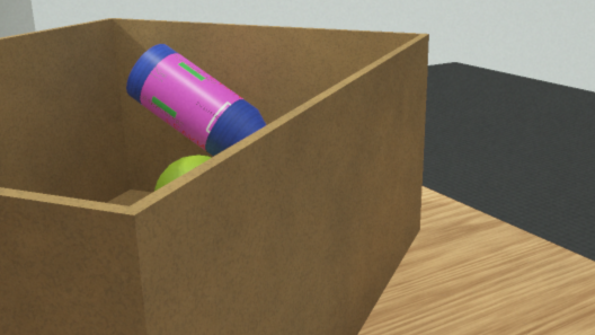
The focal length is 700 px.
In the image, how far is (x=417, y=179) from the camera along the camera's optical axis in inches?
22.67

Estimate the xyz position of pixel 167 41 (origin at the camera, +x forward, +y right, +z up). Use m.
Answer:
(0.644, -0.117, 0.114)

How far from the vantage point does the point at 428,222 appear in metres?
0.625

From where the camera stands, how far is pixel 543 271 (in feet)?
1.740

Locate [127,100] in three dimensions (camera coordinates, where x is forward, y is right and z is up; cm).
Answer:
(68.0, -16.1, 6.3)

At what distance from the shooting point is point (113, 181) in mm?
685

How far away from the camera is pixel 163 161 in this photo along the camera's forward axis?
686 millimetres

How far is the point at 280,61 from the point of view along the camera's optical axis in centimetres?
60.7

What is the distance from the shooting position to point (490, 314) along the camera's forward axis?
0.472 meters

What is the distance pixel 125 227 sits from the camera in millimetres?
209

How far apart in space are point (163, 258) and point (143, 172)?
19.23 inches

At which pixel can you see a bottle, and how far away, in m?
[192,100], 0.564 m
